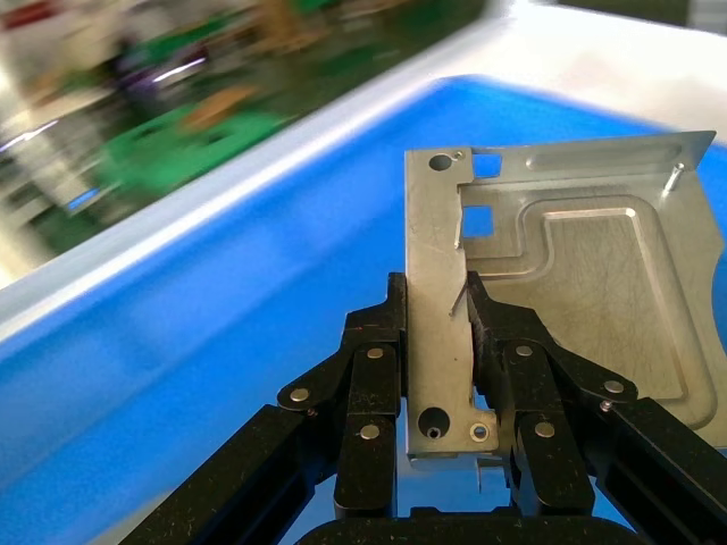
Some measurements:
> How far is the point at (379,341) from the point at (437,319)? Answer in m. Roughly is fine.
0.03 metres.
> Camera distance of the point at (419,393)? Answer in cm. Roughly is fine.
14 centimetres.
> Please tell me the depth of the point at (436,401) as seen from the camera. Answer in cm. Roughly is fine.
14 centimetres.
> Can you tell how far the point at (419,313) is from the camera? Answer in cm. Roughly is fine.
16 centimetres.
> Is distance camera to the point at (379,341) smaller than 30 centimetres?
Yes.
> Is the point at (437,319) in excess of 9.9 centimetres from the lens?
Yes.
